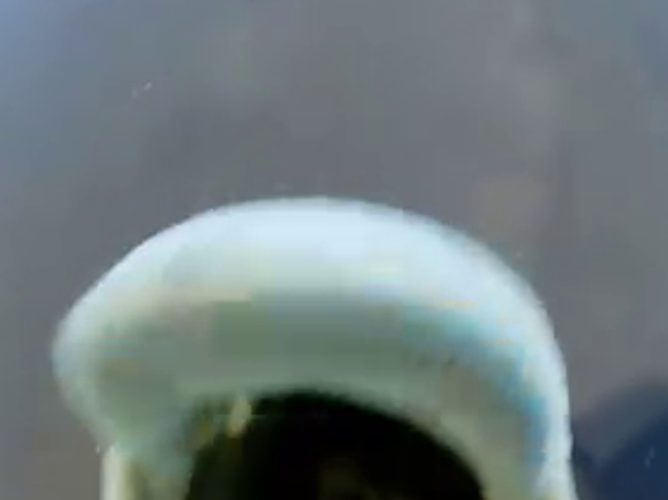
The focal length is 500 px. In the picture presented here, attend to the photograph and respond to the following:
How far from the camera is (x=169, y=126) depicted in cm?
17.9

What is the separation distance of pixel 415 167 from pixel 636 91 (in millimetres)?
111

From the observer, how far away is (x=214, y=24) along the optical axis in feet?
0.644

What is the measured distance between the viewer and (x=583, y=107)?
0.580 feet

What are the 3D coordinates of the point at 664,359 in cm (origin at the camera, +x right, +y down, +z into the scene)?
(11.5, 3.2, 14.4)

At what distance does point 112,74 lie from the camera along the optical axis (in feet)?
0.627

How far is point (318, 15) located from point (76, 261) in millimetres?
136

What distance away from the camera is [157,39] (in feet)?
0.643

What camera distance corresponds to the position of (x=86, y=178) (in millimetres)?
174

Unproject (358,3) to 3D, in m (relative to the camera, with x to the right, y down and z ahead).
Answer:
(0.011, -0.107, 0.197)

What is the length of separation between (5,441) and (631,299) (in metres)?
0.228

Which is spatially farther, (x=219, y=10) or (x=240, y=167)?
(x=219, y=10)

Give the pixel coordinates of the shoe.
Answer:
[302, 306]

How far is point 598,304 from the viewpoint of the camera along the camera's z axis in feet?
0.495

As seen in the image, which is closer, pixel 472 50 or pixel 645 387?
pixel 645 387

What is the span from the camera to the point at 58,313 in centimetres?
15.7

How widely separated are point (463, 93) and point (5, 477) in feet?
0.720

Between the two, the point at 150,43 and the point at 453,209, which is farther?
the point at 150,43
